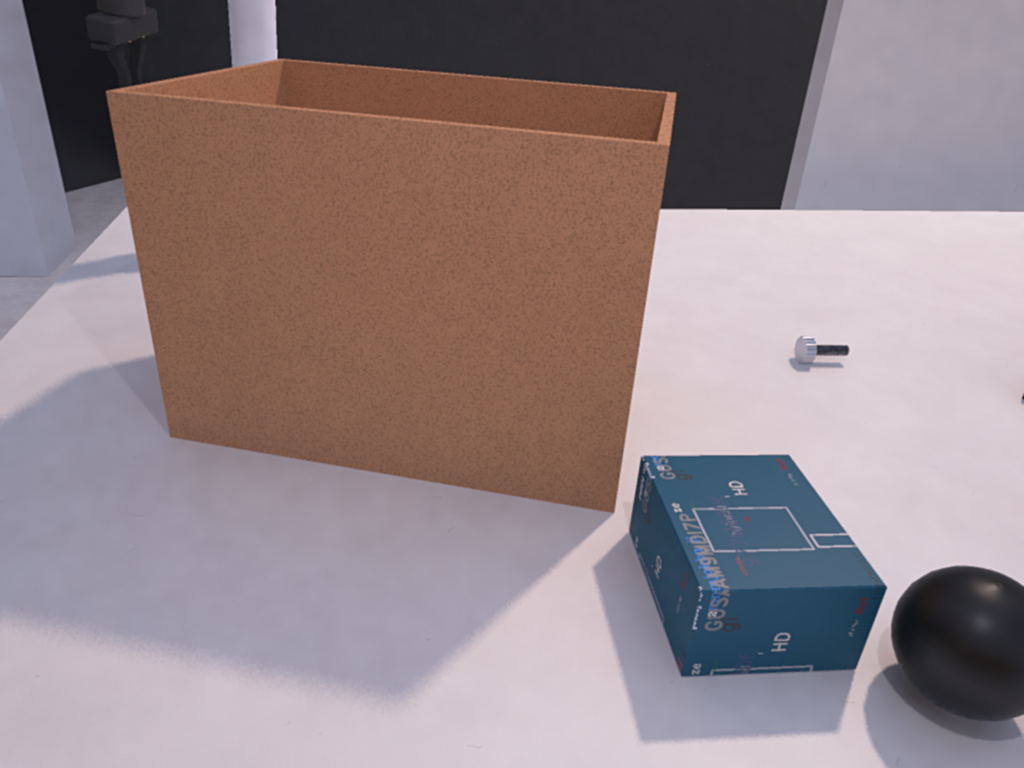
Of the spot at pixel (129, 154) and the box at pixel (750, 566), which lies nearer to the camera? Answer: The box at pixel (750, 566).
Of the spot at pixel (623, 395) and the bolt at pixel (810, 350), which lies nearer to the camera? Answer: The spot at pixel (623, 395).
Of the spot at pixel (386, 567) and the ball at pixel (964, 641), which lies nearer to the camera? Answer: The ball at pixel (964, 641).
